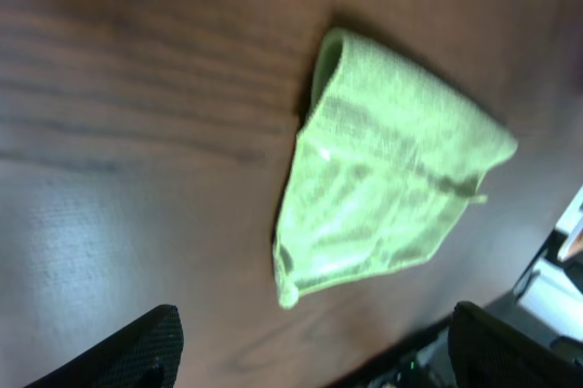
### Which side of the fingers is the cloth @ (400, 145) on, and how far over?
3 inches to the right

### Ignoring left-right and up-down, how far ahead of the fingers along the gripper's axis is the cloth @ (400, 145)?
9 inches

